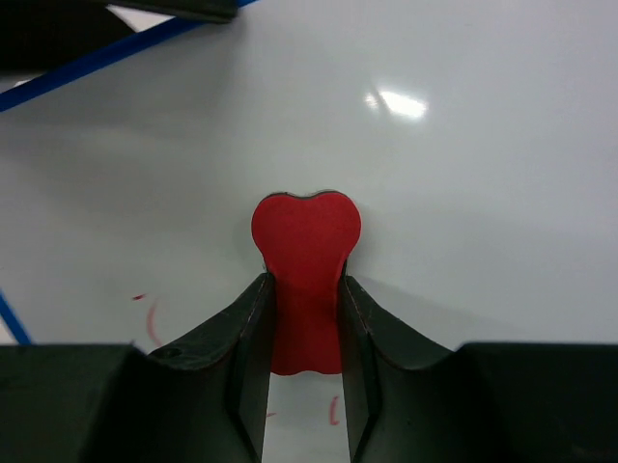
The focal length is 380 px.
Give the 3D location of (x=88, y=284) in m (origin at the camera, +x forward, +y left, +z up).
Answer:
(0.151, 0.087, -0.022)

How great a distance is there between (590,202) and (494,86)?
0.062 m

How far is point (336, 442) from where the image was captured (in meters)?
0.172

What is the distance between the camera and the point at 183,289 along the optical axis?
0.153m

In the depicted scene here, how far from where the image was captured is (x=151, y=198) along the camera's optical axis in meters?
0.144

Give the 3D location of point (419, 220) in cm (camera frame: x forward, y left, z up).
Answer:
(15.0, -4.5, 0.4)

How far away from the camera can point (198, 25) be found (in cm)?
13.2

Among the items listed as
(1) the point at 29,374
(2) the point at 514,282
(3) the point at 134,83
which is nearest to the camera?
(1) the point at 29,374

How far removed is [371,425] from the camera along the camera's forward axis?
0.065m

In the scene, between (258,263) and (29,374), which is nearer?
(29,374)

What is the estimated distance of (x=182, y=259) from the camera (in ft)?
0.492

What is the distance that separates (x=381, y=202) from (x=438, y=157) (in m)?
0.027

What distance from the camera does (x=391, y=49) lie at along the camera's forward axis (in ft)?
0.445

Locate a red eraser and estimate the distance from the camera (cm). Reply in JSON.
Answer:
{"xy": [305, 236], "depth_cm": 13.5}

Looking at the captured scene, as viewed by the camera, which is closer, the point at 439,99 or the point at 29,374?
the point at 29,374

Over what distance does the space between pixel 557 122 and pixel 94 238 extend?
184mm

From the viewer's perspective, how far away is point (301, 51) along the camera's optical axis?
0.135m

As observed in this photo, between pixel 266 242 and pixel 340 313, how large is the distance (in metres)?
0.036
